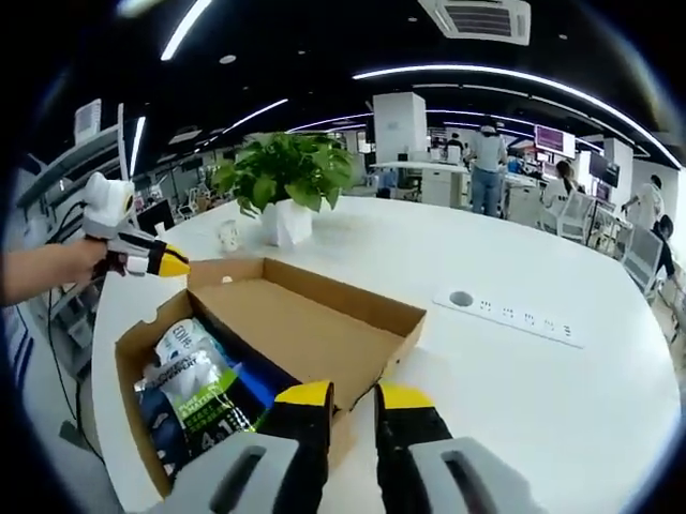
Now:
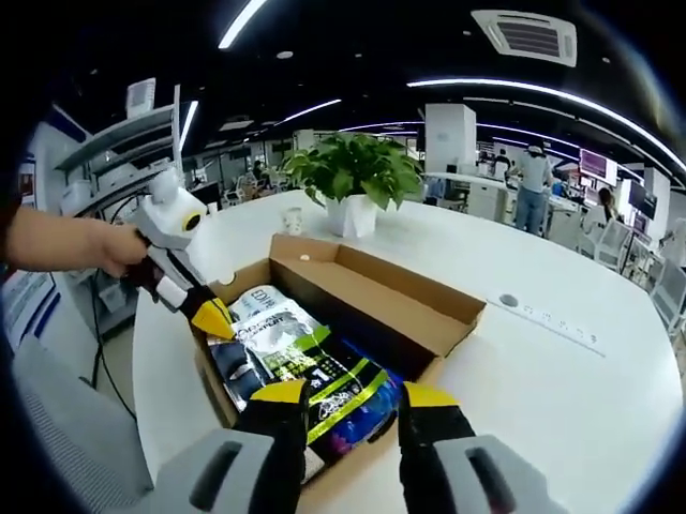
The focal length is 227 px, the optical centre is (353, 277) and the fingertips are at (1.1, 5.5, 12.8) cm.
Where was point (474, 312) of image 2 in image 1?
[413, 322]
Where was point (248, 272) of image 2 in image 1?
[168, 308]
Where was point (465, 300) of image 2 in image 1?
[402, 309]
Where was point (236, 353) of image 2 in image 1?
[157, 399]
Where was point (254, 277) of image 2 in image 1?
[175, 313]
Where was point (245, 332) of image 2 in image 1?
[164, 376]
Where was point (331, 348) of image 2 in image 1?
[236, 396]
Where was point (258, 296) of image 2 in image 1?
[178, 333]
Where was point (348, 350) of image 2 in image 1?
[253, 398]
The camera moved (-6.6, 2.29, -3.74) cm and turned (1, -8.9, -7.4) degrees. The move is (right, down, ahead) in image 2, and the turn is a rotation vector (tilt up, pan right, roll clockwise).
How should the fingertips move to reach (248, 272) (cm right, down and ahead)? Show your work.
Same point in image 1: (168, 308)
Lens distortion: too large to triangulate
Estimated depth ≈ 31.9 cm
Right of the camera ≈ -16.0 cm
Down from the camera ≈ -0.8 cm
From the fingertips = (right, down, depth) - fingertips = (-16.0, -0.8, 31.9) - (1.1, 5.5, 12.8) = (-17.1, -6.3, 19.1) cm
If I closed now, would that point be between the fingertips? no
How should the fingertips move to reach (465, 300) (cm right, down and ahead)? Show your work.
Same point in image 1: (402, 309)
Lens distortion: too large to triangulate
Estimated depth ≈ 29.2 cm
Right of the camera ≈ 15.9 cm
Down from the camera ≈ 3.2 cm
From the fingertips = (right, down, depth) - fingertips = (15.9, 3.2, 29.2) - (1.1, 5.5, 12.8) = (14.8, -2.3, 16.4) cm
If I closed now, would that point be between the fingertips? no
